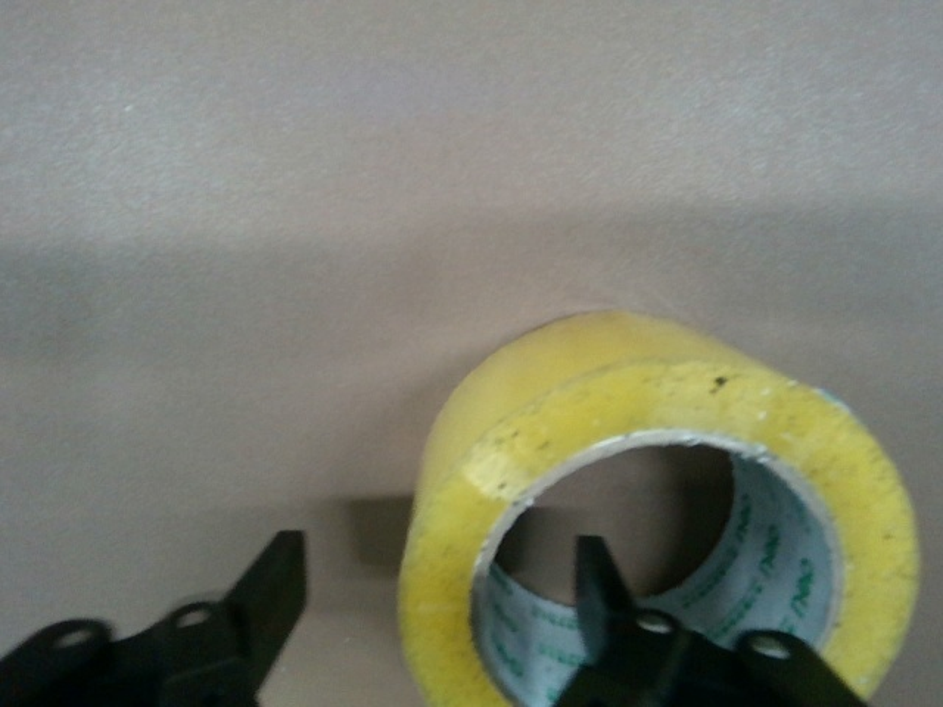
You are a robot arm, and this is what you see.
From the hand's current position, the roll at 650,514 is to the right.
